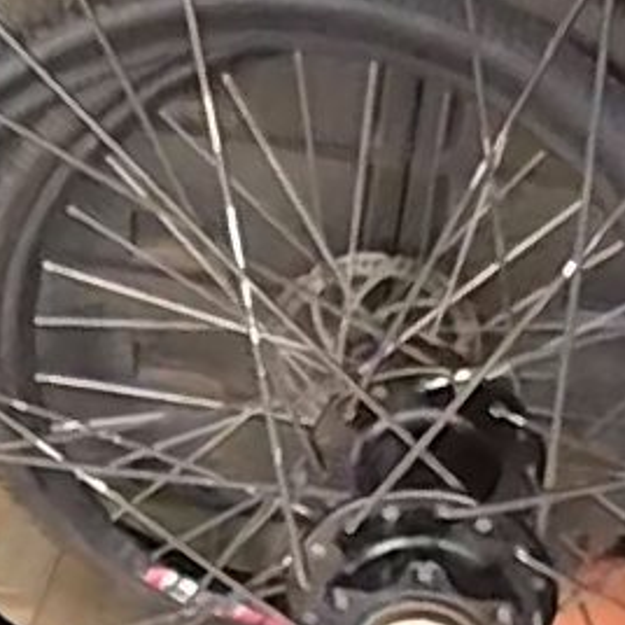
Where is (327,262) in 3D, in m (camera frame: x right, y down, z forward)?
(0.011, -0.038, 1.052)

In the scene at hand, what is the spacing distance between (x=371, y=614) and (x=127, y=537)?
0.903 m

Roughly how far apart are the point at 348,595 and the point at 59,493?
0.882m

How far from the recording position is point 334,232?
1068 millimetres

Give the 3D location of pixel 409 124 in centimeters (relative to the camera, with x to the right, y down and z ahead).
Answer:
(7.3, -14.1, 103.7)

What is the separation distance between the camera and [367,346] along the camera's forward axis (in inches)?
42.91

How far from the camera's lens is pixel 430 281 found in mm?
1094

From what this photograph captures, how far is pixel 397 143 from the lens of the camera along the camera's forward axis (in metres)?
1.045

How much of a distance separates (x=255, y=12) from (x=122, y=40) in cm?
8.8

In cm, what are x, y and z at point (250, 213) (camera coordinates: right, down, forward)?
(-5.0, -7.7, 106.1)

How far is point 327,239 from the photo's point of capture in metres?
1.071

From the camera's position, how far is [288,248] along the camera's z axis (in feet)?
3.477

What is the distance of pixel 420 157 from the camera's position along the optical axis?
41.31 inches

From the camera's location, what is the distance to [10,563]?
4.290ft

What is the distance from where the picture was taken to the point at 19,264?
1.028 m
